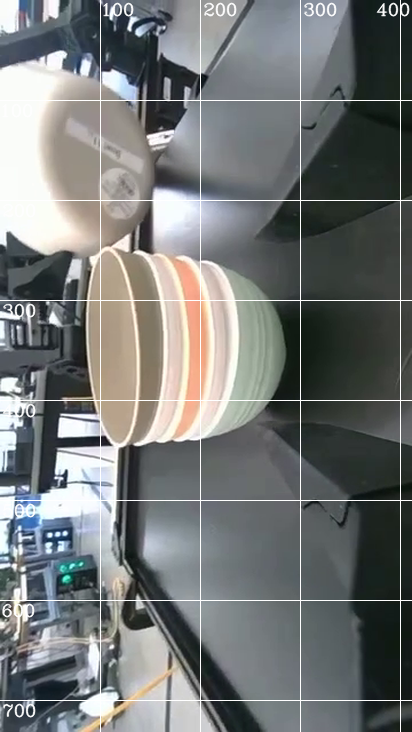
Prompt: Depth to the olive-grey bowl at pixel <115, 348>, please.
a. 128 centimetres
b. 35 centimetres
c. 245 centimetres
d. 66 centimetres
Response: b.

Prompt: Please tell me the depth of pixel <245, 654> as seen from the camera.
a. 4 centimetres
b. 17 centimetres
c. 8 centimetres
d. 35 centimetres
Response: d.

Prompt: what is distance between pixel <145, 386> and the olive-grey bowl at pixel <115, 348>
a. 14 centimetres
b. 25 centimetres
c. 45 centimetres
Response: a.

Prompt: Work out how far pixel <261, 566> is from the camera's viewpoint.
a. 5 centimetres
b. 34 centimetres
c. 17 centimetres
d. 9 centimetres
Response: b.

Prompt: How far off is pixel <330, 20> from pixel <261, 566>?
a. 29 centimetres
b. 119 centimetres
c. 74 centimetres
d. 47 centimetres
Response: d.

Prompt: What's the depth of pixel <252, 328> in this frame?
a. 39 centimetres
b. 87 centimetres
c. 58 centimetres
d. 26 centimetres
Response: d.

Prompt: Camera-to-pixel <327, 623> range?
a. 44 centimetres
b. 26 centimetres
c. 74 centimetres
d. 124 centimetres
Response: b.

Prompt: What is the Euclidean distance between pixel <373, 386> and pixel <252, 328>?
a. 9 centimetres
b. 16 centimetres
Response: a.

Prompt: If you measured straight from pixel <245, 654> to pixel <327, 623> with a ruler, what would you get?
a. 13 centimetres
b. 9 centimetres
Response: a.

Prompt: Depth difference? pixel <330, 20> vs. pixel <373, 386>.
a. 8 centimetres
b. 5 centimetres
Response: b.

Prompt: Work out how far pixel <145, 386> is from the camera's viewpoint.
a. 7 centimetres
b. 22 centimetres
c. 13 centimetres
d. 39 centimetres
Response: b.

